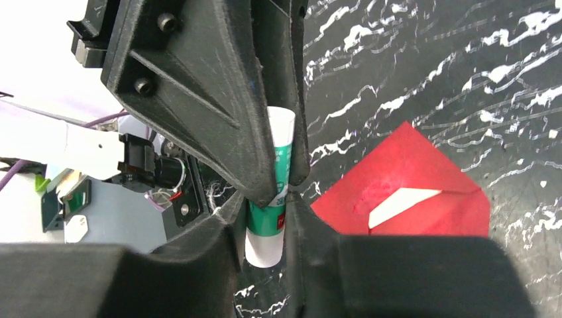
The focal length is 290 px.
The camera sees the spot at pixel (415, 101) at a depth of 348 mm.
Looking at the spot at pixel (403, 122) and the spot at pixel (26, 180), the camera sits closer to the spot at pixel (403, 122).
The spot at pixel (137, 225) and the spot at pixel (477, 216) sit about 627 mm from each other.
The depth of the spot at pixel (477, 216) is 288 mm.
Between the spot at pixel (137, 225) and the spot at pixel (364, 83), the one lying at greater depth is the spot at pixel (137, 225).
